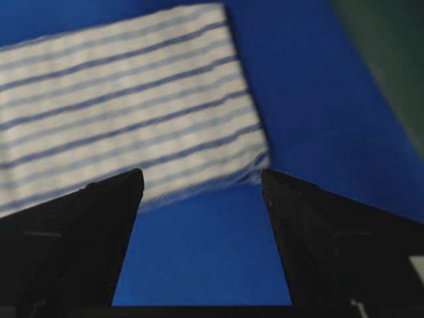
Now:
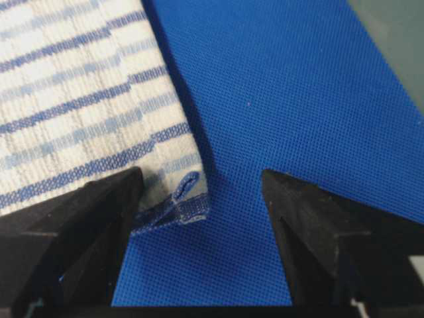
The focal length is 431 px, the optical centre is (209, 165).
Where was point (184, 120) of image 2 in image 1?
[258, 122]
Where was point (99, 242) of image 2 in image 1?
on the gripper
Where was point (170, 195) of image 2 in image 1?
[249, 165]
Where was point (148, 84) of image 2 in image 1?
[237, 99]
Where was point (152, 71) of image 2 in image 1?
[240, 91]
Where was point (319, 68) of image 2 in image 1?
[344, 96]
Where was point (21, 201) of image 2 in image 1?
[160, 163]
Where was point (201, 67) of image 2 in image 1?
[269, 91]
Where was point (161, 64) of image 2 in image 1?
[245, 88]
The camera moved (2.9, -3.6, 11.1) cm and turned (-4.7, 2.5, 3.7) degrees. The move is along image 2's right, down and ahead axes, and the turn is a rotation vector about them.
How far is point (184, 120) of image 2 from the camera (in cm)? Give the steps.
Same point in image 1: (258, 122)
Lens distortion: small
Without the rotation = (258, 122) rotated by (4.7, -2.5, -3.7) degrees = (235, 84)
Shift in x = 235 − 184 = 51 px
Pixels from centre = 235 − 209 = 26 px
Depth = (focal length × move right − pixels from centre × move ahead) / shift = (431 × 2.9 − 26 × 11.1) / 51 = (1249.9 − 288.6) / 51 = 961.3 / 51 = 18.8 cm
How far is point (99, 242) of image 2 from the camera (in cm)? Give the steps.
Same point in image 1: it moves with the camera, so can't triangulate
Depth ≈ 12.7 cm
